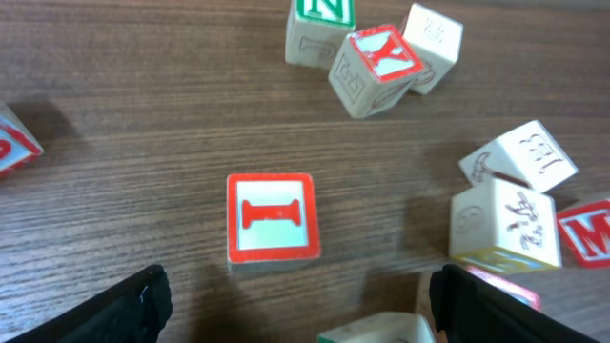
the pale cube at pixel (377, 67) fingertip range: 4 in
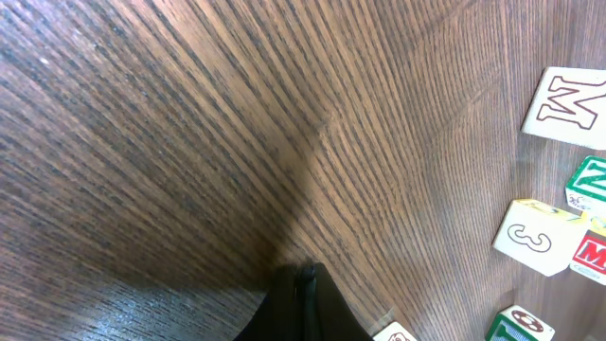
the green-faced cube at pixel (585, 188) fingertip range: 9 in
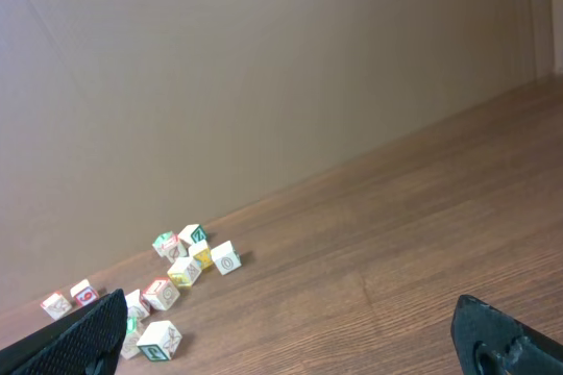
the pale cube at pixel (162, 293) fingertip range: 16 in
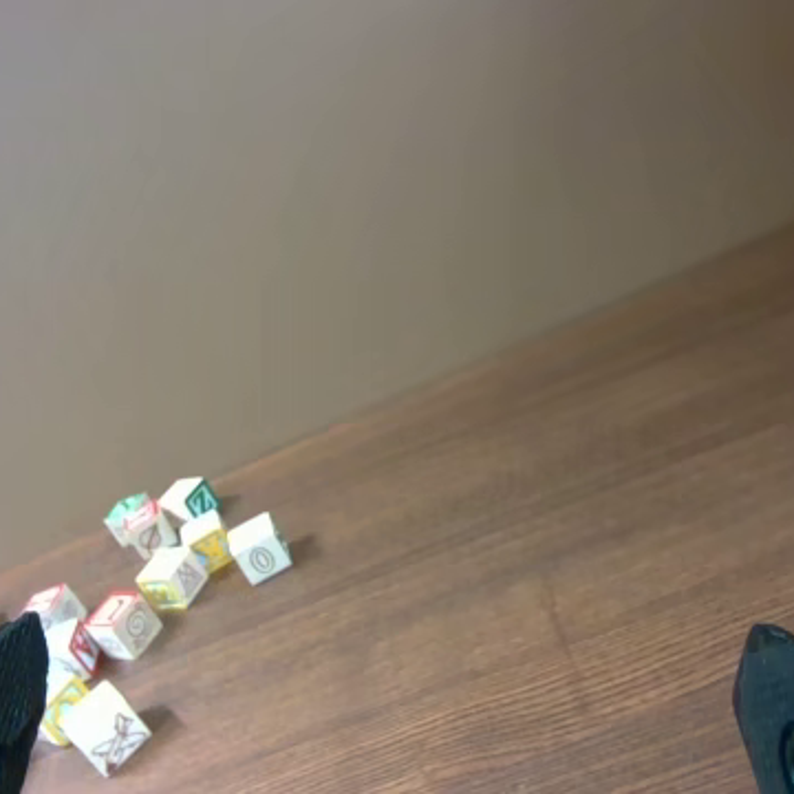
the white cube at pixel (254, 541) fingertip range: 15 in
